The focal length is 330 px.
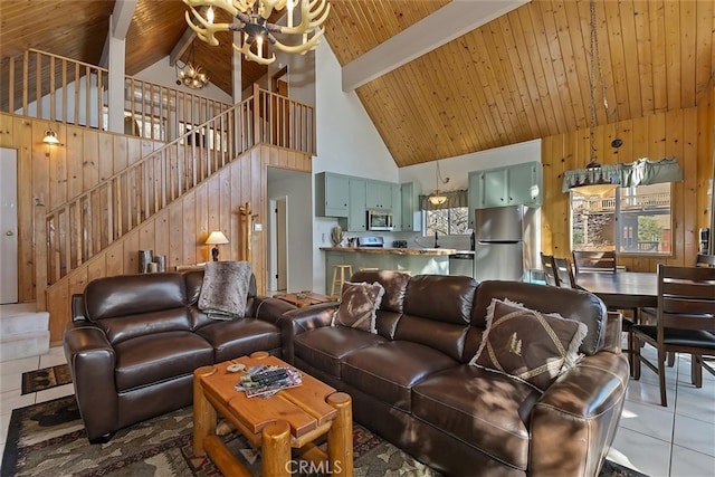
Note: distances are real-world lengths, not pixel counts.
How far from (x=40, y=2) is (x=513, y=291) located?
19.6 ft

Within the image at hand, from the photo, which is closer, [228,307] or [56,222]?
[228,307]

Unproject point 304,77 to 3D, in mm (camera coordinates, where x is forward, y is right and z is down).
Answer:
(6750, -1081, -3277)

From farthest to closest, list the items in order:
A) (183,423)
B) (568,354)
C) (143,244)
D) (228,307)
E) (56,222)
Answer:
(143,244) > (56,222) > (228,307) > (183,423) > (568,354)

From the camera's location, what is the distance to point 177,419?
2244 mm

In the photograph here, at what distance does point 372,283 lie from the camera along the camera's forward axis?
9.64 feet

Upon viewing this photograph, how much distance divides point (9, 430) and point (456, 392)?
2.80 metres

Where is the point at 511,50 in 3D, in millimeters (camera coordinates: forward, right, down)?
(4949, 2294, -2803)

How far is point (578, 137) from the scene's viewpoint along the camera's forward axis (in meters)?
5.44

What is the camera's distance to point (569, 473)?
4.25 ft

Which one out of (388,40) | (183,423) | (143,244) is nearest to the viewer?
(183,423)

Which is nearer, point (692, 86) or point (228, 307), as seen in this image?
point (228, 307)

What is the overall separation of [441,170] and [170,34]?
21.1 ft

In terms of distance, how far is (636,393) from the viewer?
2.59 meters

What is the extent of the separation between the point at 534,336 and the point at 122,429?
8.45ft

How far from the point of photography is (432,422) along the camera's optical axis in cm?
168

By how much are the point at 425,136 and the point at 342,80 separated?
209 centimetres

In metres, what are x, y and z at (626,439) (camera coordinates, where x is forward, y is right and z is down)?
(2.02, 1.64, 1.23)

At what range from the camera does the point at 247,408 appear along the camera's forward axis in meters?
1.48

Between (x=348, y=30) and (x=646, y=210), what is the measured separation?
5800 millimetres

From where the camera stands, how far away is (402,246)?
7.66m

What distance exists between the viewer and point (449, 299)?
2391 millimetres
